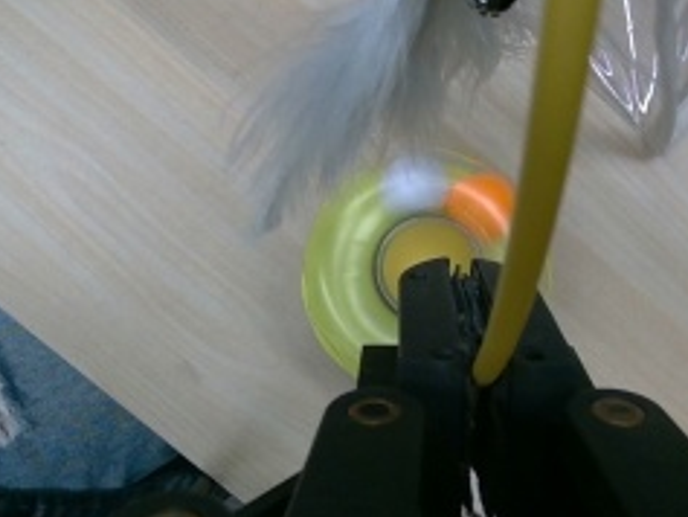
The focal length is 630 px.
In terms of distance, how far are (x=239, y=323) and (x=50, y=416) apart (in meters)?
0.115

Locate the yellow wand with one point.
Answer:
(544, 129)

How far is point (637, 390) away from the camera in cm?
27.0

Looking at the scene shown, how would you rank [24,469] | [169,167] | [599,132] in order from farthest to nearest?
[24,469] → [169,167] → [599,132]

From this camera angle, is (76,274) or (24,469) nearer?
(76,274)

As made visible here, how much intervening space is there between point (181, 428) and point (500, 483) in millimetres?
238

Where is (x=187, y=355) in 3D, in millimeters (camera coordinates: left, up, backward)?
(69, -44, -290)

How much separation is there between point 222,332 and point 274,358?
2.6 centimetres

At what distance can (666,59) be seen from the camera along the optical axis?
257 millimetres

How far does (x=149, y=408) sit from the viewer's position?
0.294m

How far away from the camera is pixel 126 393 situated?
0.968 ft

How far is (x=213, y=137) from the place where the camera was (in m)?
0.281

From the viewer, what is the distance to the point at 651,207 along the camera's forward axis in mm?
263

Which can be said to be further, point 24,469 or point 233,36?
point 24,469

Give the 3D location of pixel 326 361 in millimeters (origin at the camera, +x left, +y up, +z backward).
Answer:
(7, -46, -283)

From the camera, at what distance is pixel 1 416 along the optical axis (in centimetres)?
32.1

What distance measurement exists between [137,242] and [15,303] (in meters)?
0.063

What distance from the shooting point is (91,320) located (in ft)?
0.965
